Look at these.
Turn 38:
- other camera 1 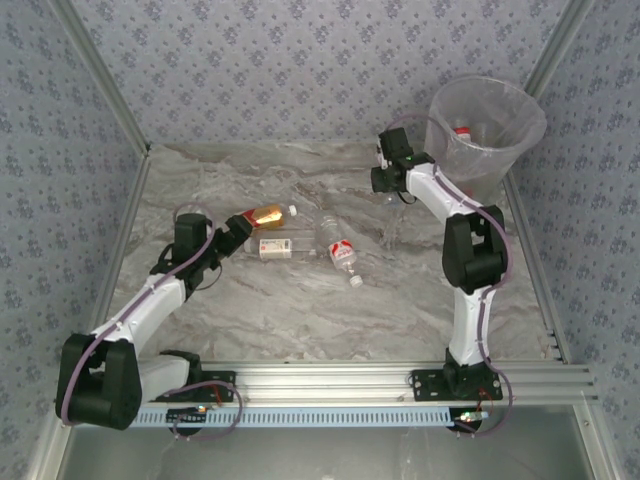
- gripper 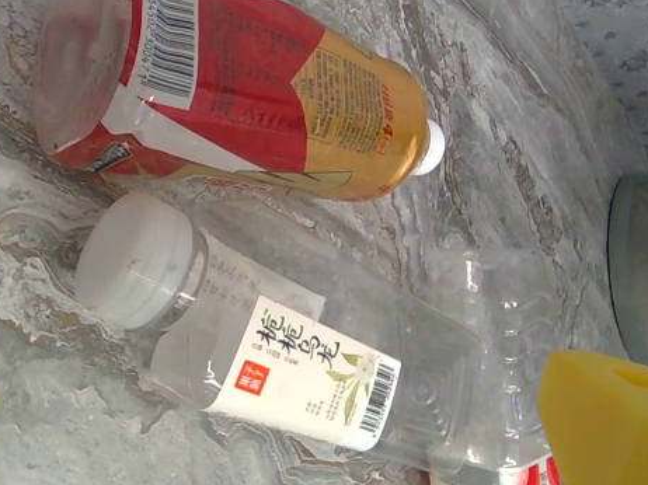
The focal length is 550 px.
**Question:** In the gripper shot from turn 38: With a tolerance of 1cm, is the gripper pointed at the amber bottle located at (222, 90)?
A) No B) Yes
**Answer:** A

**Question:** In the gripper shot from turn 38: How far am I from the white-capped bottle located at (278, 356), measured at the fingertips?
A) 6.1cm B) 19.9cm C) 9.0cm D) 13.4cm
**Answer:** C

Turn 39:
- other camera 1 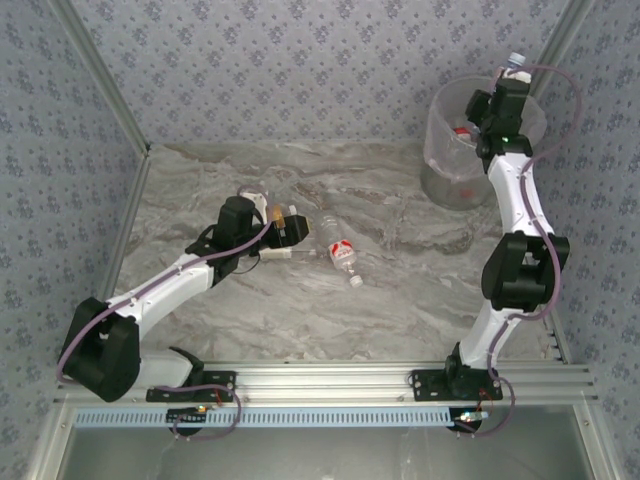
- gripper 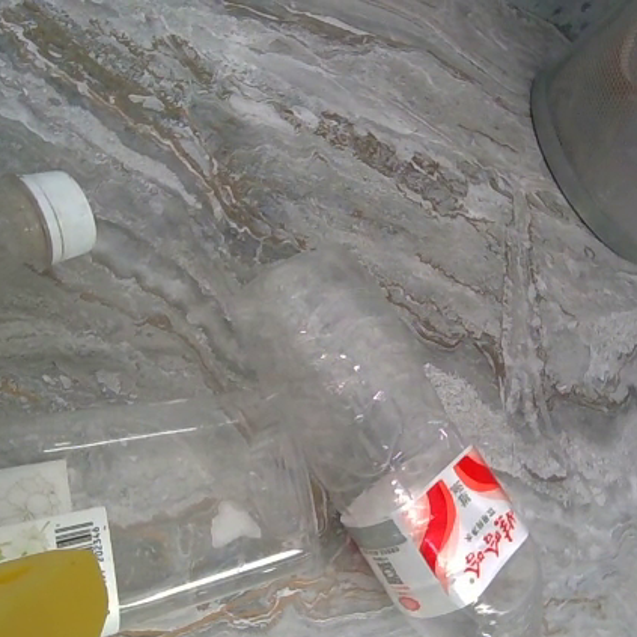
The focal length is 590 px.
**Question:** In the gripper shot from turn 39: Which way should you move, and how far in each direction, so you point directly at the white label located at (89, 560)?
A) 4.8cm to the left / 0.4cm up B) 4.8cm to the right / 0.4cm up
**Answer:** A

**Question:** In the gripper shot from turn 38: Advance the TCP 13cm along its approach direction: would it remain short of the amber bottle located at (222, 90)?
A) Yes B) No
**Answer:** B

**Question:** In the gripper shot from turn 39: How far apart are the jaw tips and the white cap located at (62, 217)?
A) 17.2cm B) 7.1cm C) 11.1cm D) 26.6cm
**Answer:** A

